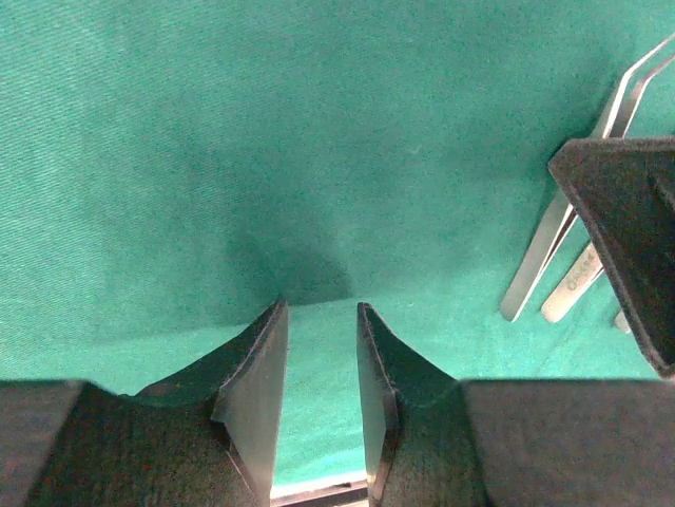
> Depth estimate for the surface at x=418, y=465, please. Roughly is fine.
~5 cm
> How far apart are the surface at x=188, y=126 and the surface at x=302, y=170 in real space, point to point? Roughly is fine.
~3 cm
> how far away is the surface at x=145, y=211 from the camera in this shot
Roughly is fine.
~12 cm
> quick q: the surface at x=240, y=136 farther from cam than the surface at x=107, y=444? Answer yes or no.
yes
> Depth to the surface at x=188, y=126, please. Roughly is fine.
~11 cm
